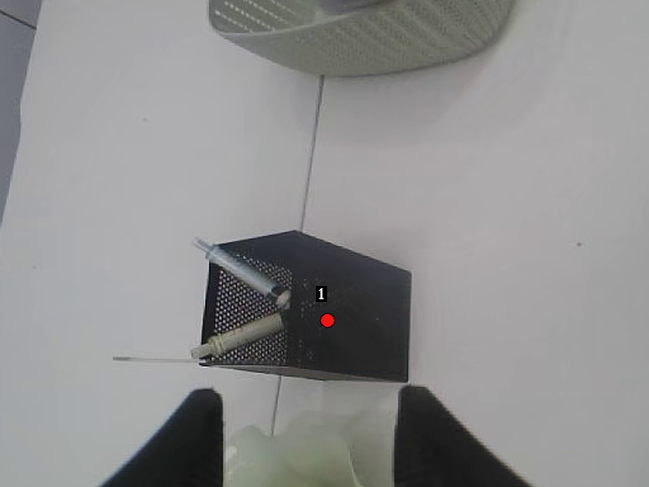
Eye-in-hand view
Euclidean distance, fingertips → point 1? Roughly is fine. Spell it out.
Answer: eight inches
